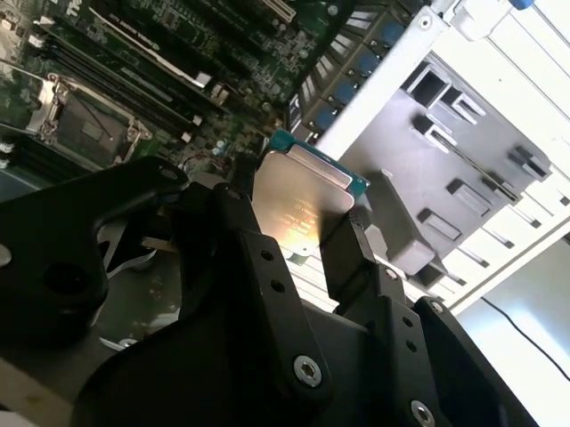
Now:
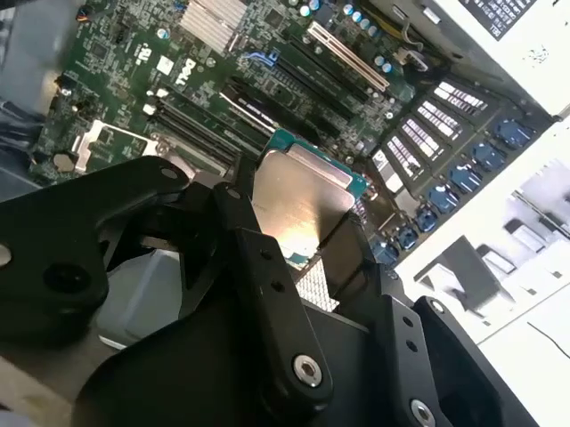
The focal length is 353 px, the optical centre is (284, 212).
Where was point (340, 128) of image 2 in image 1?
[252, 69]
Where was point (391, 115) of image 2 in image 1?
[306, 53]
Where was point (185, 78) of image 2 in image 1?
[76, 8]
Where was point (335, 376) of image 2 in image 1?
on the gripper
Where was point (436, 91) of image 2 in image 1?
[349, 21]
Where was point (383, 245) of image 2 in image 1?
hidden
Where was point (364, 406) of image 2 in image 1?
on the gripper
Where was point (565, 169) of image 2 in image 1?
[506, 122]
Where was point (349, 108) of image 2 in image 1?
[259, 46]
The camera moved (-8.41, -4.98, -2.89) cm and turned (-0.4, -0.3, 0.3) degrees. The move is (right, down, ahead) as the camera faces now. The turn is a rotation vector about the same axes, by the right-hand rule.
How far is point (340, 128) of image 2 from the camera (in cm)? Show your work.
Match in image 1: (252, 69)
Lens distortion: small
With the camera's turn undone = (252, 69) rotated by (0.4, 0.3, -0.3) degrees = (253, 66)
Shift in x = 253 - 340 = -87 px
Pixels from centre = 253 - 284 = -31 px
Depth = (focal length * move right - pixels from centre * move ahead) / shift = (353 * (-8.41) - (-31) * (-2.89)) / (-87) = (-2968.73 - 89.59) / (-87) = -3058.32 / (-87) = 35.2 cm
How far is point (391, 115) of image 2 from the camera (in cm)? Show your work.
Match in image 1: (306, 53)
Lens distortion: small
With the camera's turn undone = (306, 53) rotated by (0.4, 0.3, -0.3) degrees = (307, 50)
Shift in x = 307 - 391 = -84 px
Pixels from centre = 307 - 284 = 23 px
Depth = (focal length * move right - pixels from centre * move ahead) / shift = (353 * (-8.41) - 23 * (-2.89)) / (-84) = (-2968.73 - (-66.47)) / (-84) = -2902.26 / (-84) = 34.6 cm
